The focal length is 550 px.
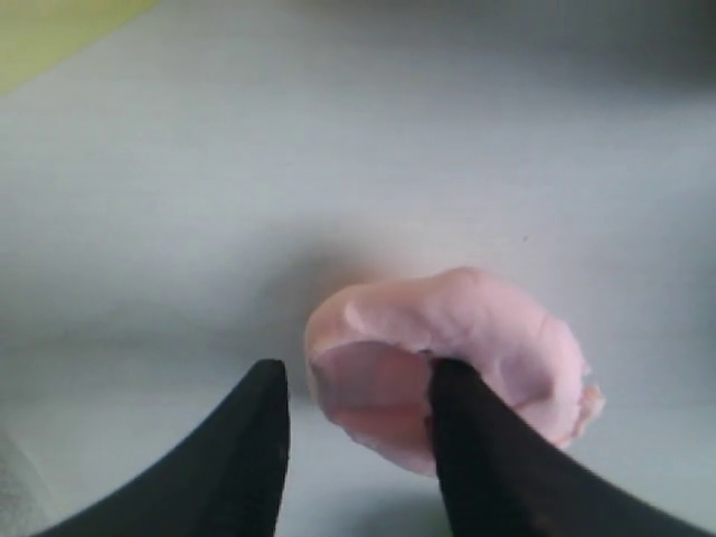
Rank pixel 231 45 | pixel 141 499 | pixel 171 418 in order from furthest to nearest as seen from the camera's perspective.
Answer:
pixel 171 418 → pixel 231 45 → pixel 141 499

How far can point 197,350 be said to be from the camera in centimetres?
14.8

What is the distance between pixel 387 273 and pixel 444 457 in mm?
45

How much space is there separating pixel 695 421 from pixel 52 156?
0.172m

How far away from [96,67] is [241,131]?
3.4 cm

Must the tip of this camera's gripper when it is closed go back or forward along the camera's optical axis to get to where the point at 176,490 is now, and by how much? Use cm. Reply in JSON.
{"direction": "back", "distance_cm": 5.0}

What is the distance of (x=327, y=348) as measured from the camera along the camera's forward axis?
0.117 m

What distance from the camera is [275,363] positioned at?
114 mm

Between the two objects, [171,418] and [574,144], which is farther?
[171,418]

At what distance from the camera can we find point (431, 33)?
0.382 feet

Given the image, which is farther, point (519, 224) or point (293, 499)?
point (293, 499)

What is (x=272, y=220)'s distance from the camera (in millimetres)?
133

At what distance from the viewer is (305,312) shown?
14.1 centimetres

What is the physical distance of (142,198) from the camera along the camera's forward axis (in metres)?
0.134

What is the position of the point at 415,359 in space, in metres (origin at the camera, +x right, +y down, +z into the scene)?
(0.012, 0.024, 0.116)

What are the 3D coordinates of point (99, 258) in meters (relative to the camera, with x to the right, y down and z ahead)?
(-0.065, 0.003, 0.141)

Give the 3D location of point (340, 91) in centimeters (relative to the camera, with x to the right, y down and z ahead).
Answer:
(-0.3, -3.4, 12.2)

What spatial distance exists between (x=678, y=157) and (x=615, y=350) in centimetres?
4.8

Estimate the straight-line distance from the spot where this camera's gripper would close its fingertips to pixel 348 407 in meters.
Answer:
0.004

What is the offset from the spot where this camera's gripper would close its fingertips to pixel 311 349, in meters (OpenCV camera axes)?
(-0.011, -0.011, -0.001)

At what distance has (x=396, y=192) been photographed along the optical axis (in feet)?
0.421

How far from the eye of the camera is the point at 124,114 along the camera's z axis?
0.419 ft

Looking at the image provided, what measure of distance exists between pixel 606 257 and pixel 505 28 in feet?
0.187

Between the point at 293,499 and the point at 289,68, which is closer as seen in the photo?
the point at 289,68

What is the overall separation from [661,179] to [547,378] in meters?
0.052

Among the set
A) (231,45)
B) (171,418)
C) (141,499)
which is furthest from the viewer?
(171,418)

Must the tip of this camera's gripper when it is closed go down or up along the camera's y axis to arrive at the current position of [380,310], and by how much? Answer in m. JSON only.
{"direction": "up", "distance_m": 0.021}
